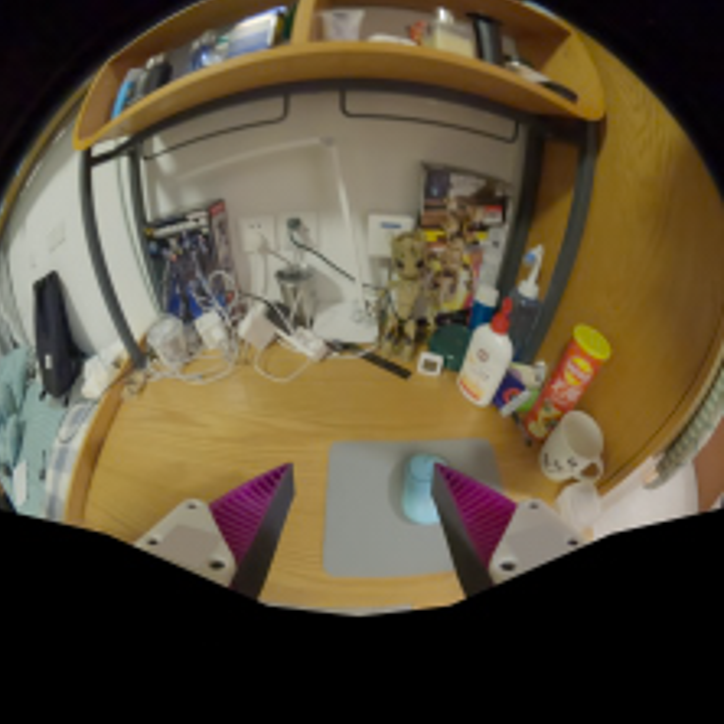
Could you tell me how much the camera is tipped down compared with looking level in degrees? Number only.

43

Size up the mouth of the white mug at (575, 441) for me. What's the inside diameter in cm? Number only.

8

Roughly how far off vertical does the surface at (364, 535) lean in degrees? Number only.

89

